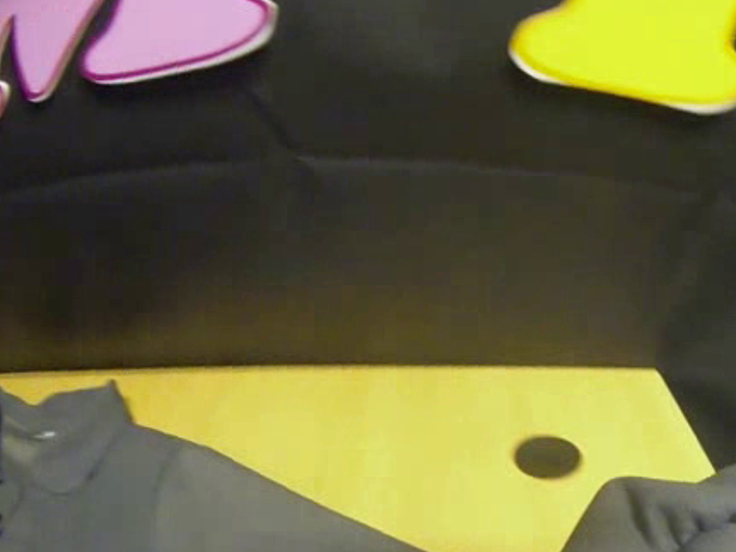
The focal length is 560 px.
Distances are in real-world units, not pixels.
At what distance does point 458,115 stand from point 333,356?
0.976 feet

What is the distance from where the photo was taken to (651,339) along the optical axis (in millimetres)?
518

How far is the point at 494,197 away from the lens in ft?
1.54

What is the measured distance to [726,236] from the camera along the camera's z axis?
45.0 cm

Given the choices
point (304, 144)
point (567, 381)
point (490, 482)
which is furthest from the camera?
point (567, 381)

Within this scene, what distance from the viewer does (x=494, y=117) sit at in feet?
1.41

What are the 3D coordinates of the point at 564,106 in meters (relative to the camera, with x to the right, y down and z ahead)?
(0.142, -0.163, 0.413)

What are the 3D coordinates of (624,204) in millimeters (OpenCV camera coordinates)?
(222, -83, 457)

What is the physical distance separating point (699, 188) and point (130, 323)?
59.6cm

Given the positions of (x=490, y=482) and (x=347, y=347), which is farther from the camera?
(x=347, y=347)

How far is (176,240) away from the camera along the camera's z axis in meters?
0.51

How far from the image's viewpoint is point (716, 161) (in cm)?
41.7

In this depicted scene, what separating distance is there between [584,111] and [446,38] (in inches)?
5.25

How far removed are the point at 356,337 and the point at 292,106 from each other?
0.27m

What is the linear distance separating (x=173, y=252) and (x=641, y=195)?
0.44m

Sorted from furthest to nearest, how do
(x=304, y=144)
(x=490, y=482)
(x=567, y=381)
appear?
(x=567, y=381)
(x=304, y=144)
(x=490, y=482)

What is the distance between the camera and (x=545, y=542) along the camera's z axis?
0.32m

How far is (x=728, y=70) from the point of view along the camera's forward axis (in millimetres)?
352

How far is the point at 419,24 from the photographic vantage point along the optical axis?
393 millimetres

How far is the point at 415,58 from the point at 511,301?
280 mm

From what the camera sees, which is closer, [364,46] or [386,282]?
[364,46]

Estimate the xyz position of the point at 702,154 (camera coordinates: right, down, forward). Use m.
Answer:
(0.278, -0.141, 0.417)

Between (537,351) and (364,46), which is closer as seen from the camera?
(364,46)
